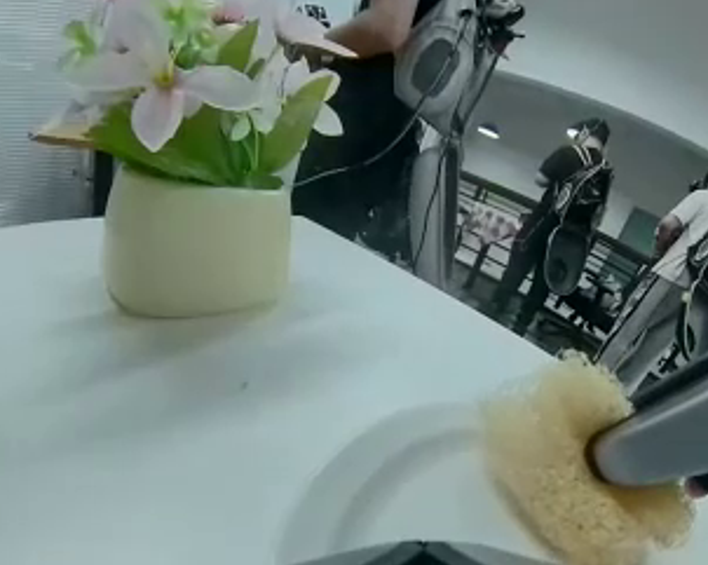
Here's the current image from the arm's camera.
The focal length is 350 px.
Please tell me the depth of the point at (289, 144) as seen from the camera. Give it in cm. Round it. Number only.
25

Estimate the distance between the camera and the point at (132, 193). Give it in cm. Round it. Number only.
18

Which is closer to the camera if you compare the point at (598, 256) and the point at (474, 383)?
point at (474, 383)

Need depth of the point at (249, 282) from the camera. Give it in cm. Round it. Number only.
23

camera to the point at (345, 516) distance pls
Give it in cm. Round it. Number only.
11

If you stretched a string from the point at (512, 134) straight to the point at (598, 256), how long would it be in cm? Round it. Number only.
151

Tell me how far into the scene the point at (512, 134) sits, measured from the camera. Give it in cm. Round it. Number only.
317

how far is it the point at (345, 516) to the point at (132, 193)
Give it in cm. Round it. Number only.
19

